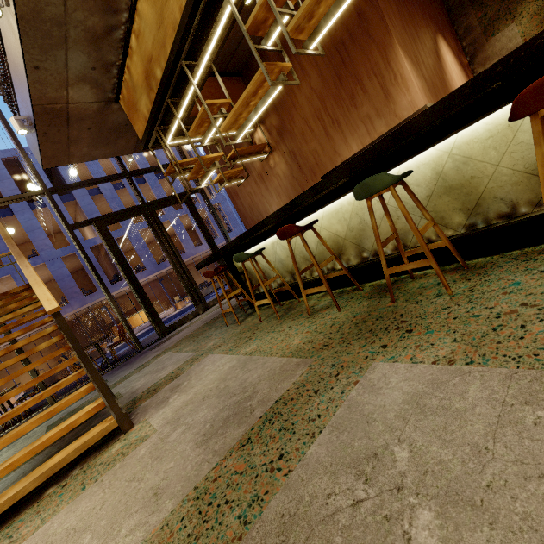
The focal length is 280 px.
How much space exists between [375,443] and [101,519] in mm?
1584

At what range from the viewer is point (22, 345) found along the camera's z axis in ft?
11.6

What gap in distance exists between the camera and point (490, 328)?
141 cm

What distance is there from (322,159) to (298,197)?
3.48 meters

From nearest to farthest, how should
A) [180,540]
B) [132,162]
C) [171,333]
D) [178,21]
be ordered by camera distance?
[180,540], [178,21], [171,333], [132,162]

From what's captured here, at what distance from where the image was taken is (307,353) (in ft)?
7.19

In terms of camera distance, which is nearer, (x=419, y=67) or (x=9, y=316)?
(x=9, y=316)

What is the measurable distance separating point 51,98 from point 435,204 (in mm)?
5825

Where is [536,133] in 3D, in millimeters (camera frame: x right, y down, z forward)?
(1313, -688, 1367)

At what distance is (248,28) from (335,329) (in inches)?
124

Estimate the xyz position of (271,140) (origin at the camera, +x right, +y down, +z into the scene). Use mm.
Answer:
(-18, -3082, 6455)

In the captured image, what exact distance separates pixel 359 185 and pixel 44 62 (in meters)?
4.81

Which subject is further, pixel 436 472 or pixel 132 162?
pixel 132 162

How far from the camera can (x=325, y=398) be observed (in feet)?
5.07

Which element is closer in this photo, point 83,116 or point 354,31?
point 354,31

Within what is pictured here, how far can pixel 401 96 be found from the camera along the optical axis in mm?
4353

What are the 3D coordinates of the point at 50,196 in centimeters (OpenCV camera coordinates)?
(-544, -186, 679)

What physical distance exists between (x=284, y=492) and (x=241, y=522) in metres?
0.19

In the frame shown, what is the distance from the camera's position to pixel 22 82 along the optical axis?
4.15m

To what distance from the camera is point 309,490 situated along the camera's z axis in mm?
1068

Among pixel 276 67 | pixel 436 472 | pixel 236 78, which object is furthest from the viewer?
pixel 236 78

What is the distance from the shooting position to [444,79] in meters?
5.12

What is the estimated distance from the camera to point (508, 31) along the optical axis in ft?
19.4
